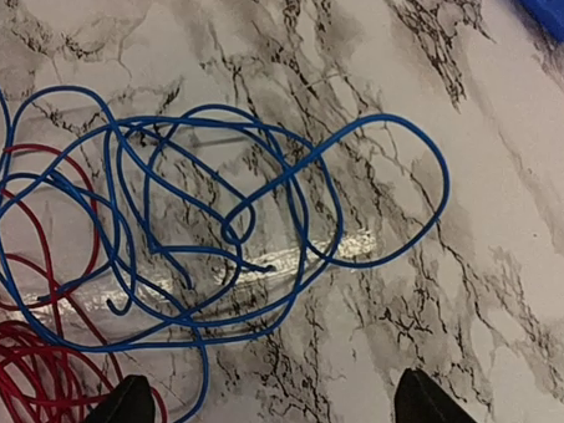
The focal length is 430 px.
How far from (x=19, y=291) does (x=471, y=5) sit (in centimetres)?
27.0

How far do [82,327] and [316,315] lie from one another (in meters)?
0.092

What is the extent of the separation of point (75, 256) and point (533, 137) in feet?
0.762

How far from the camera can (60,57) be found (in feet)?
0.532

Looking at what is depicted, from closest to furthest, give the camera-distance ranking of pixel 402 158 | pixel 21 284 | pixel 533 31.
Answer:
pixel 21 284 < pixel 402 158 < pixel 533 31

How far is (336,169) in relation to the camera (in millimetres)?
180

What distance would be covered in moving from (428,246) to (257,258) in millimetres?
77

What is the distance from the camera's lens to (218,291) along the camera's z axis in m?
0.162

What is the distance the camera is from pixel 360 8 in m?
0.195

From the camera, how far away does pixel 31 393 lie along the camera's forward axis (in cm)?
14.1

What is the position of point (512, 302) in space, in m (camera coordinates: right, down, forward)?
(0.113, 0.047, 0.189)

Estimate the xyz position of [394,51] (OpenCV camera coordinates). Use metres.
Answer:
(0.055, -0.077, 0.195)

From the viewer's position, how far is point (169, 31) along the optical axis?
6.84 inches

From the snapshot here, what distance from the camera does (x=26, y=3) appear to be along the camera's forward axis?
162mm

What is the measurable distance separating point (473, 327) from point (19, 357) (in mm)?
194

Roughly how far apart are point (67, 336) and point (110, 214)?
5.1 centimetres

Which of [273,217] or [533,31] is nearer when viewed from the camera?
[273,217]

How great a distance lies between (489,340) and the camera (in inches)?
7.22

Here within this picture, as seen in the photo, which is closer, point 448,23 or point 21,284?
point 21,284

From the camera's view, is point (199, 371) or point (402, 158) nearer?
point (199, 371)

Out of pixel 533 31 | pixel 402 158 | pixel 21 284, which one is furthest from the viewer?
pixel 533 31

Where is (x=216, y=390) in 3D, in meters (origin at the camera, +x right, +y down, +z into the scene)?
(-0.025, 0.070, 0.157)

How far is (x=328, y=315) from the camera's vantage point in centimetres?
17.0
